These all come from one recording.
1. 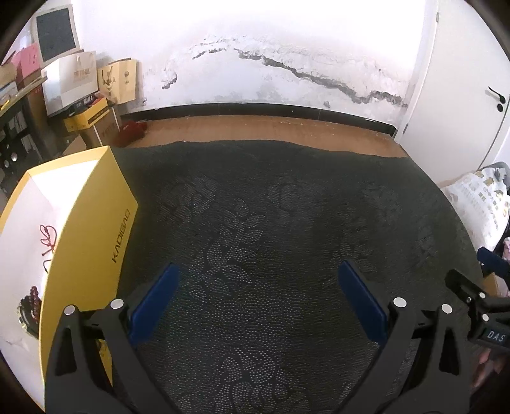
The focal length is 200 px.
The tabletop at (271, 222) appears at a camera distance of 25 cm.
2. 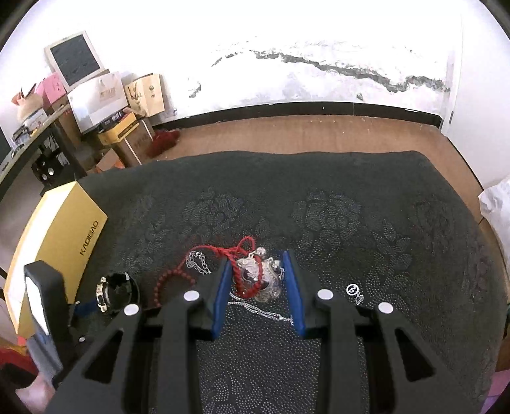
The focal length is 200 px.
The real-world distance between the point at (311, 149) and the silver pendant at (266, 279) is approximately 108 cm.
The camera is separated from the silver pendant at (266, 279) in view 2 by 12 cm.
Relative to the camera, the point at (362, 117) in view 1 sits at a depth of 140 cm.
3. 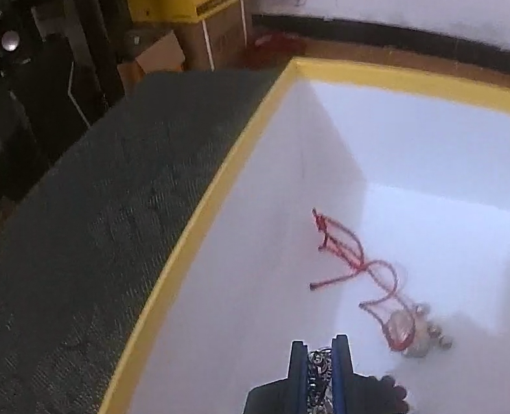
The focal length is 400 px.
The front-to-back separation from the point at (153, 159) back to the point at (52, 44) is 45 cm.
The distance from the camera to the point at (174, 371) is 16 cm.
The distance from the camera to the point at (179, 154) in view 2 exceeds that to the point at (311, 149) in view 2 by 26 cm.
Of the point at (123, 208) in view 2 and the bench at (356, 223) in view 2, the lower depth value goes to the bench at (356, 223) in view 2.
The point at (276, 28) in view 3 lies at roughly 160 cm from the camera.
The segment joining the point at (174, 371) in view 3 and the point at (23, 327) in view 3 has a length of 19 cm.
